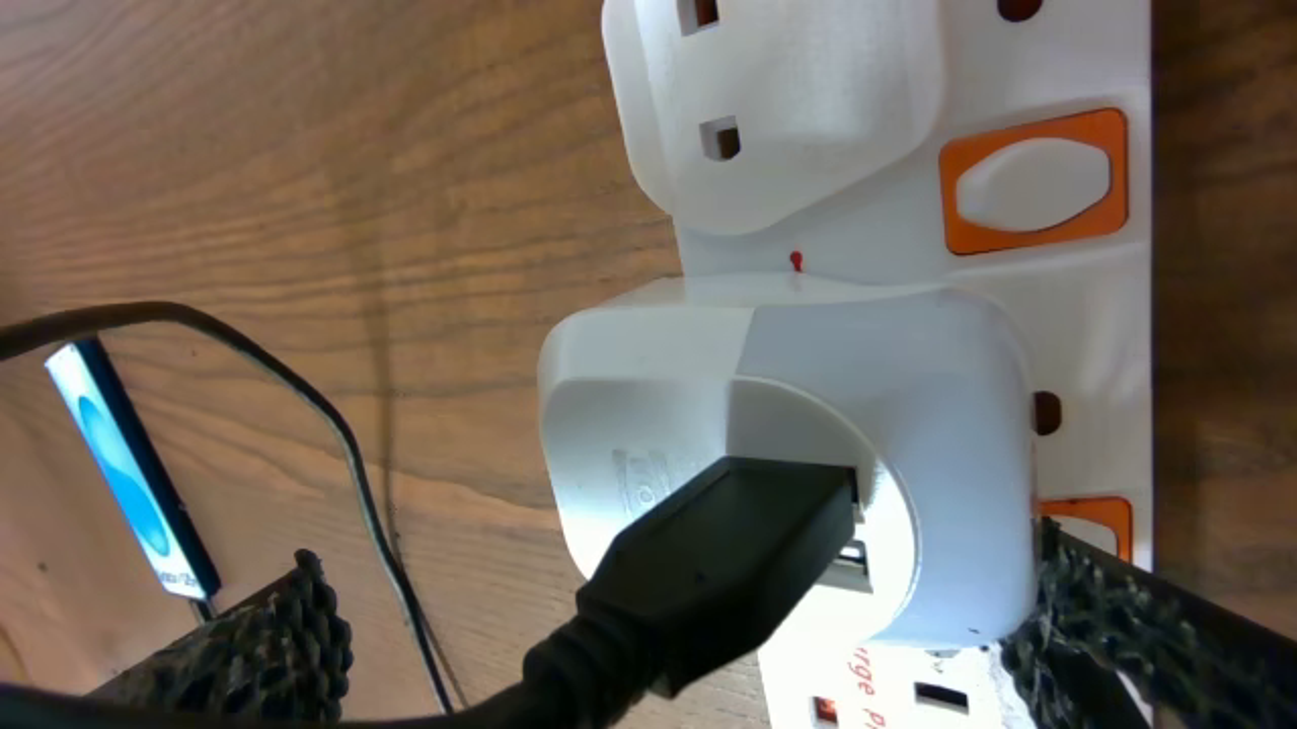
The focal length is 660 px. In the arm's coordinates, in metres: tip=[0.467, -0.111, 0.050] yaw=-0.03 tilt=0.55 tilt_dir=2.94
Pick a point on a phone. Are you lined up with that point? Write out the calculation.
Phone: at (78, 365)
Going straight down, the gripper lands at: (785, 442)
Offset right in the picture ~ -0.379 m
Offset up in the picture ~ -0.052 m, after correcting for the viewing angle (in raw pixels, the point is above the landing spot)
Picture right, in the arm's axes = (cos(yaw), sin(yaw)) = (cos(-0.03), sin(-0.03)) = (1.000, -0.030)
Picture up, in the arm's axes = (-sin(yaw), cos(yaw)) = (0.030, 1.000)
Move = offset right * picture right + offset up * picture up = -0.379 * (1.000, -0.030) + (-0.052) * (0.030, 1.000) = (-0.381, -0.041) m
Target = tip + move = (0.467, -0.111) + (-0.381, -0.041) = (0.086, -0.152) m
Length of the move = sqrt((-0.381)**2 + (-0.041)**2) = 0.383 m
Lined up (within 0.02 m)? 0.383 >= 0.02, so no
